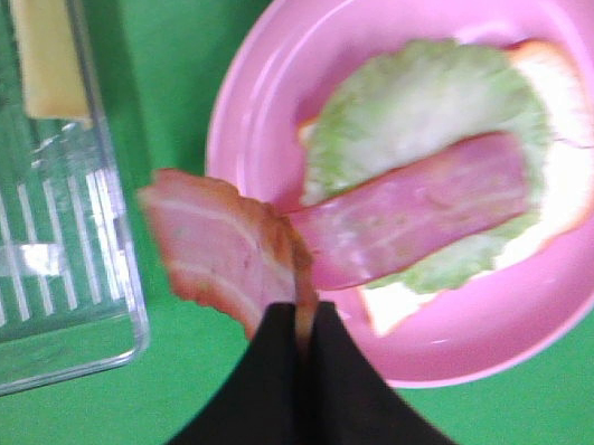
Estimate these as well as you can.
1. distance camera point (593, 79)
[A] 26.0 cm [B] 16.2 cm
A
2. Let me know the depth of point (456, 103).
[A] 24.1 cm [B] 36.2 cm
A
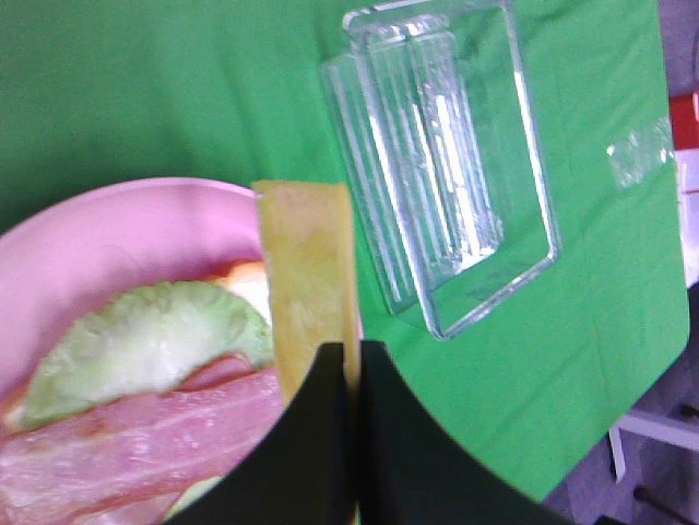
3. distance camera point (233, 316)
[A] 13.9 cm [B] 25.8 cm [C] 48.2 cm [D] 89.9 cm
B
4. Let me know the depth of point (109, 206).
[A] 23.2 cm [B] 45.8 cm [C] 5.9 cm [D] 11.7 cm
A
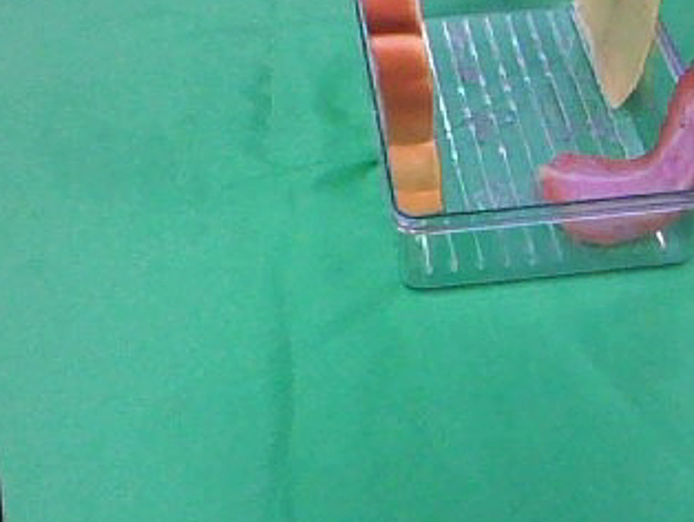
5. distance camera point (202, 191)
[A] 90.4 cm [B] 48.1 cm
B
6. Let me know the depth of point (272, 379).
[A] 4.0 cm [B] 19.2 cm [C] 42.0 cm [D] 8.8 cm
C
